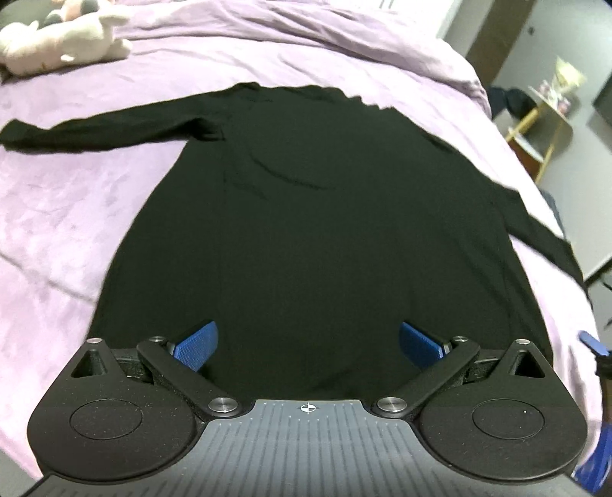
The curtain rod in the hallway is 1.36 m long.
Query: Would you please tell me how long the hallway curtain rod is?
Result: The hallway curtain rod is 1.36 m long.
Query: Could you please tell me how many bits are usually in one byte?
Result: Eight bits
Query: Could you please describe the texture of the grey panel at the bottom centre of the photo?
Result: Parallel ridges
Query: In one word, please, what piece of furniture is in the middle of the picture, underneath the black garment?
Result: Bed
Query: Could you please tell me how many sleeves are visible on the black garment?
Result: Two sleeves
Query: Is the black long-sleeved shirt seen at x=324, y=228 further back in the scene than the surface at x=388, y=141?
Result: no
